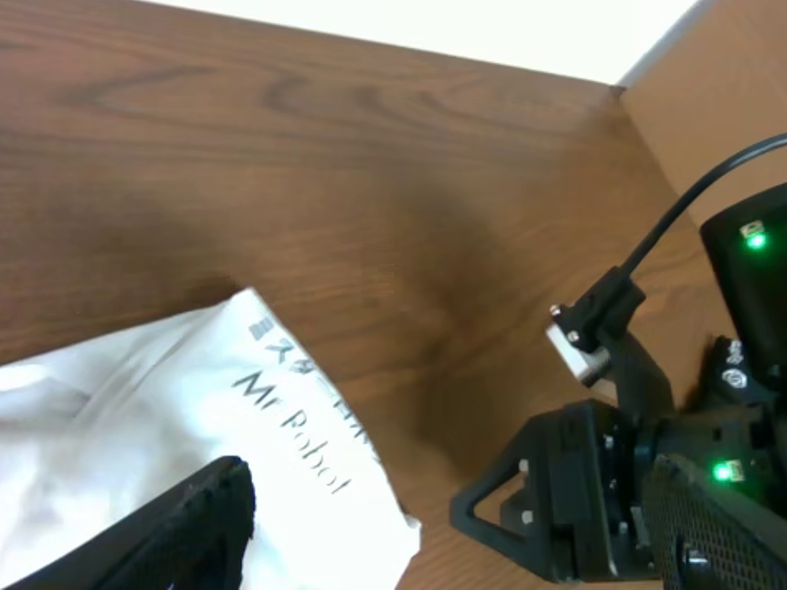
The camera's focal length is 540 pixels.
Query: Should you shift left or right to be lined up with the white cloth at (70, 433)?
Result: Left
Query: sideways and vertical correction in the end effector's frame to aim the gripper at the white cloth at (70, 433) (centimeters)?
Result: Left 16.5 cm / down 8.4 cm
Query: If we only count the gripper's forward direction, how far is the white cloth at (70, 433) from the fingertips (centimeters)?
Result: Approx. 11.0 cm
